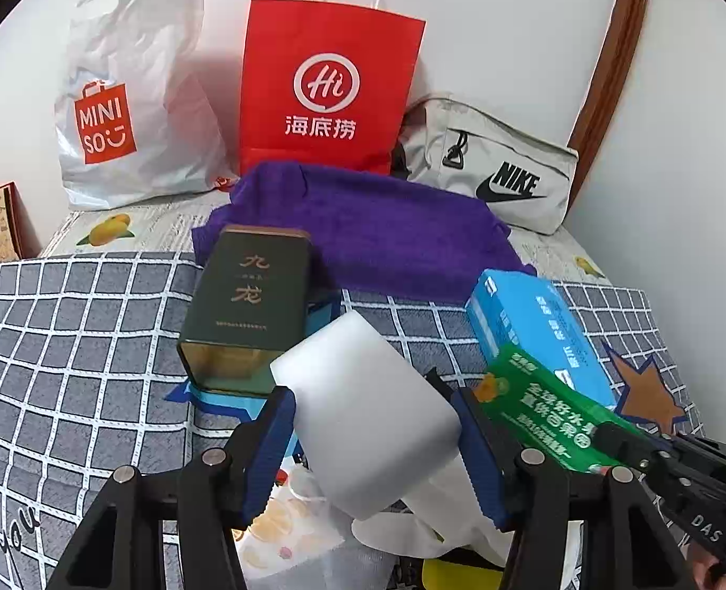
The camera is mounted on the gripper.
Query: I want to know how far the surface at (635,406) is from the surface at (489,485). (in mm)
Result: approximately 347 millimeters
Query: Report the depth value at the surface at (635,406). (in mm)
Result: approximately 259 millimeters
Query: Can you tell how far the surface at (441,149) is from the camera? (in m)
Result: approximately 0.453 meters
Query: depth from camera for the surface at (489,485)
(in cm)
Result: approximately 6.9 centimeters
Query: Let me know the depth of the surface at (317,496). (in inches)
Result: approximately 6.5 inches
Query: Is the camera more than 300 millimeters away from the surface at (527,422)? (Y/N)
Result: N
